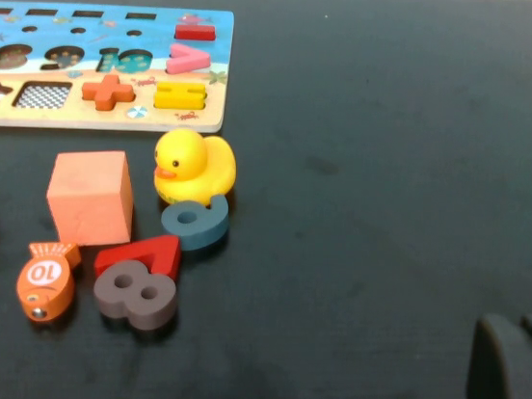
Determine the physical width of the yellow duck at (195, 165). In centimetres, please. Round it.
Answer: 4 centimetres
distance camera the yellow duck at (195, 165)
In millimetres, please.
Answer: 297 millimetres
